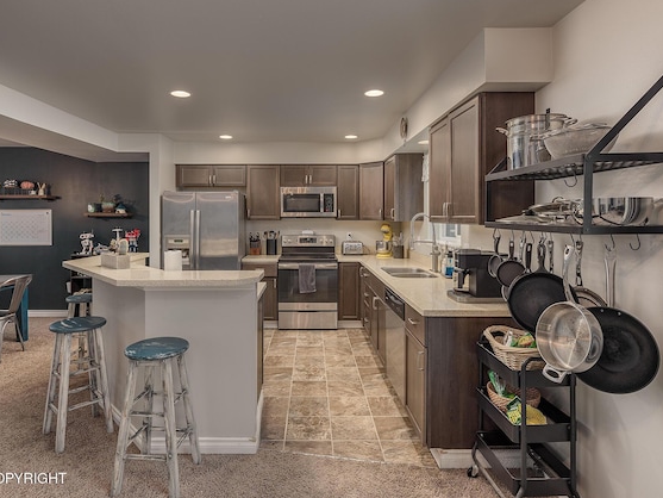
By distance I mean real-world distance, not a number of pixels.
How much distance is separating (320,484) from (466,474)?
791 millimetres

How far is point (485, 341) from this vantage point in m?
2.42

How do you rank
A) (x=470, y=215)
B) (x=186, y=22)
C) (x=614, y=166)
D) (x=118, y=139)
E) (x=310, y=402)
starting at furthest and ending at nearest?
(x=118, y=139), (x=310, y=402), (x=470, y=215), (x=186, y=22), (x=614, y=166)

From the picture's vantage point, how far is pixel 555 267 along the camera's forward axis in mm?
2417

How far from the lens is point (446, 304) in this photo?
8.47 ft

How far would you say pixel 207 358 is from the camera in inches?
101

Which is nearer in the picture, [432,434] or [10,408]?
[432,434]

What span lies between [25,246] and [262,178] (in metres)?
3.48

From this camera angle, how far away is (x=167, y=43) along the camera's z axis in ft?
8.42

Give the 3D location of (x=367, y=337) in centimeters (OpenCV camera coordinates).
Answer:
(41, 103, 509)

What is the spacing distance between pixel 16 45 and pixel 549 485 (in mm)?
3709

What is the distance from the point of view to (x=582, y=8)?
2.18m

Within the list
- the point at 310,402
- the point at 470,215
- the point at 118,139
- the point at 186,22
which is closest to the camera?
the point at 186,22

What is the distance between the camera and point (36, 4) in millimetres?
2088

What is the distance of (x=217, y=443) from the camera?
2.56m

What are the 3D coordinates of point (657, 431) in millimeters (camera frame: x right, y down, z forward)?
(1239, 695, 1711)

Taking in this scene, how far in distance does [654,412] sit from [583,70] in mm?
1570

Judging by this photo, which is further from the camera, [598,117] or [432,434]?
[432,434]

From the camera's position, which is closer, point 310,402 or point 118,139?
point 310,402

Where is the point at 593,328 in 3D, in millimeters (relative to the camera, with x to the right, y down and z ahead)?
(959, 290, 1640)

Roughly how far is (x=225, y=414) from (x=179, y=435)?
11.1 inches

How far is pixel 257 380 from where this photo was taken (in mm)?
2716

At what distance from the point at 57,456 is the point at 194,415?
2.68 feet
